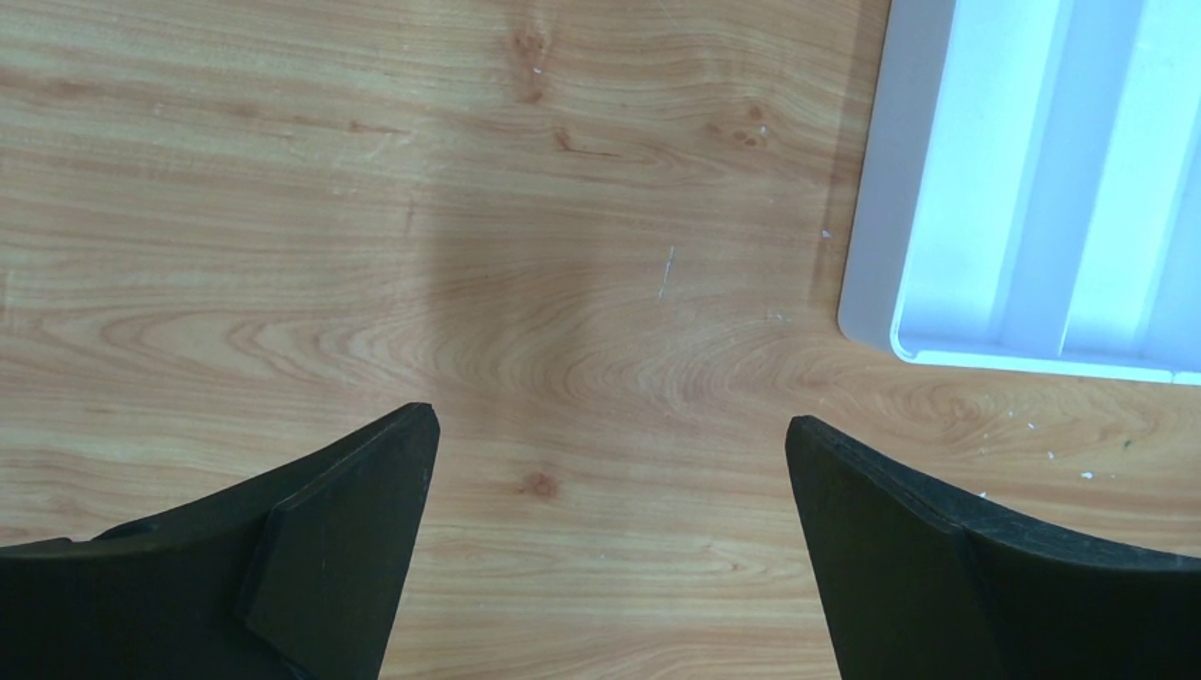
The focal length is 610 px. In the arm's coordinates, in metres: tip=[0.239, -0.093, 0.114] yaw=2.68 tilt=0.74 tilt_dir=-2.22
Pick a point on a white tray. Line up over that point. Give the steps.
White tray: pixel (1023, 268)
Where the gripper would land: (569, 353)
Error right in the picture ~ 0.204 m
Error up in the picture ~ 0.037 m
Picture right, in the arm's axes = (cos(yaw), sin(yaw)) = (cos(2.68), sin(2.68)) = (-0.895, 0.445)
Picture up, in the arm's axes = (-sin(yaw), cos(yaw)) = (-0.445, -0.895)
Move = error right * picture right + error up * picture up = 0.204 * (-0.895, 0.445) + 0.037 * (-0.445, -0.895) = (-0.199, 0.058) m
Target = tip + move = (0.239, -0.093) + (-0.199, 0.058) = (0.040, -0.035) m
Length of the move = sqrt((-0.199)**2 + 0.058**2) = 0.207 m
Already lined up (within 0.02 m)? 0.207 >= 0.02, so no
